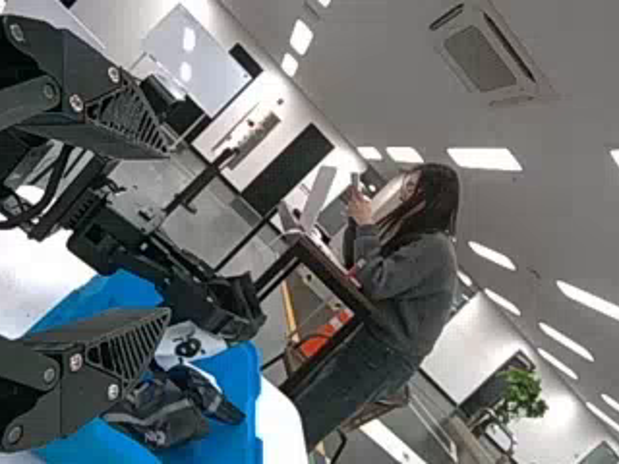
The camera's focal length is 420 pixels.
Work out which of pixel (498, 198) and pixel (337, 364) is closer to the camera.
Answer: pixel (337, 364)
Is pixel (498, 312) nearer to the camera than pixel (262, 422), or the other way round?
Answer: pixel (262, 422)
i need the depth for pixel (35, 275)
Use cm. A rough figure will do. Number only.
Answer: 48
